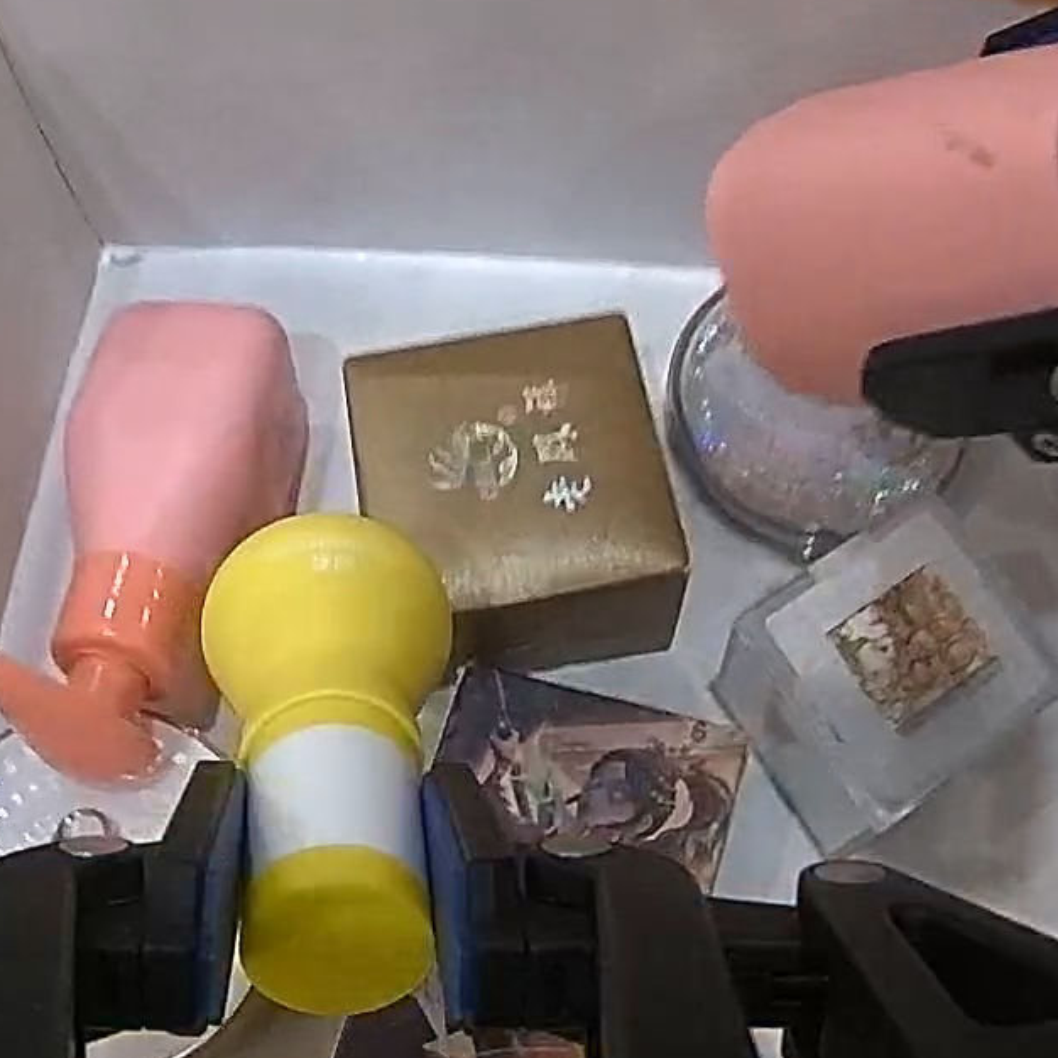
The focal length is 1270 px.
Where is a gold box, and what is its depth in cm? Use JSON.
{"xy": [511, 480], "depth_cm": 23.2}
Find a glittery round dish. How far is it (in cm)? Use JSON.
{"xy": [779, 440], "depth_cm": 26.2}
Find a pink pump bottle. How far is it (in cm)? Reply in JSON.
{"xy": [171, 448], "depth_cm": 24.5}
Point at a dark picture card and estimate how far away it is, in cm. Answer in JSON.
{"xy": [597, 778], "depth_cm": 22.7}
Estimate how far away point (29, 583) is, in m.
0.29
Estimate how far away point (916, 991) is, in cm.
7.4
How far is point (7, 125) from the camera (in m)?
0.27
